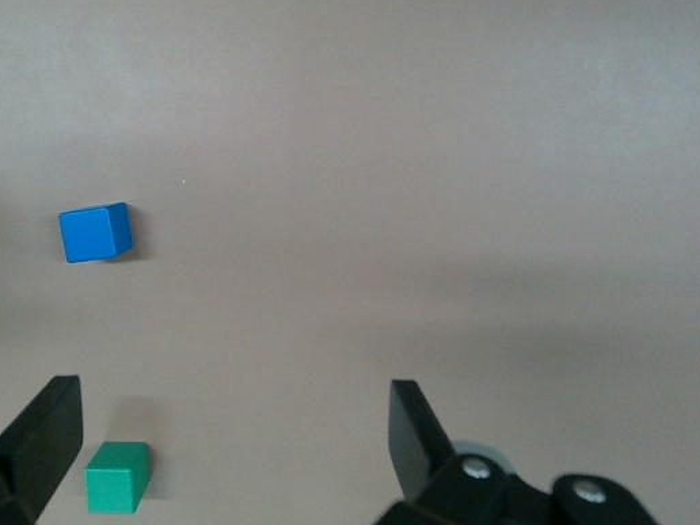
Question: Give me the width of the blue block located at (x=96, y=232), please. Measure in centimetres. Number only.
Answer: 6.4

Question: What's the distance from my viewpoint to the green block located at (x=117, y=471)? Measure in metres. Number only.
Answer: 0.523

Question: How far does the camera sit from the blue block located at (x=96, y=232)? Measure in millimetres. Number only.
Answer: 494

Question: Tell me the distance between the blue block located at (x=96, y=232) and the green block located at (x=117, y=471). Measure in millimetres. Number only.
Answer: 244

